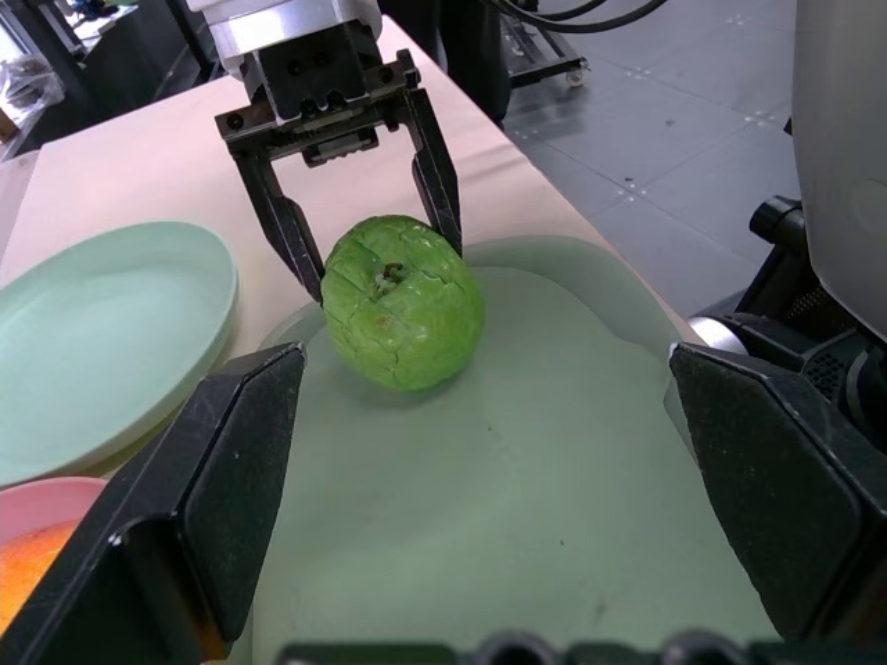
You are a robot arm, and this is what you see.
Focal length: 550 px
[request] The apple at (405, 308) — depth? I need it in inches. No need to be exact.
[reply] 8 in.
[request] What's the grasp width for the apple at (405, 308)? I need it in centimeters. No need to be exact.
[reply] 6 cm.
